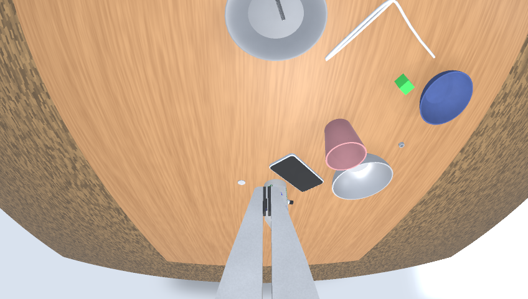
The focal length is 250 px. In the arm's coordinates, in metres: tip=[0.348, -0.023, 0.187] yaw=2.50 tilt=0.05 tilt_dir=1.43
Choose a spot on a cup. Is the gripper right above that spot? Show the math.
Cup: at (344, 152)
Spot straight below the gripper: (261, 20)
Error right in the picture ≈ 0.165 m
Error up in the picture ≈ -0.255 m
Picture right, in the arm's axes = (cos(yaw), sin(yaw)) = (cos(2.50), sin(2.50)) = (-0.801, 0.598)
Picture up, in the arm's axes = (-sin(yaw), cos(yaw)) = (-0.598, -0.801)
Move = error right × picture right + error up × picture up = 0.165 × (-0.801, 0.598) + (-0.255) × (-0.598, -0.801) = (0.020, 0.303) m
Goal = tip + move = (0.348, -0.023) + (0.020, 0.303) = (0.368, 0.280) m
Distance to move = √(0.020² + 0.303²) = 0.304 m
Lined up (within 0.02 m)? 0.304 ≥ 0.02, so no
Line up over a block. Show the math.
Block: at (404, 84)
Spot straight below the gripper: (261, 20)
Error right in the picture ≈ 0.252 m
Error up in the picture ≈ -0.094 m
Picture right, in the arm's axes = (cos(yaw), sin(yaw)) = (cos(2.50), sin(2.50)) = (-0.801, 0.598)
Picture up, in the arm's axes = (-sin(yaw), cos(yaw)) = (-0.598, -0.801)
Move = error right × picture right + error up × picture up = 0.252 × (-0.801, 0.598) + (-0.094) × (-0.598, -0.801) = (-0.146, 0.226) m
Goal = tip + move = (0.348, -0.023) + (-0.146, 0.226) = (0.202, 0.203) m
Distance to move = √((-0.146)² + 0.226²) = 0.269 m
Lined up before the move (within 0.02 m)? 0.269 ≥ 0.02, so no
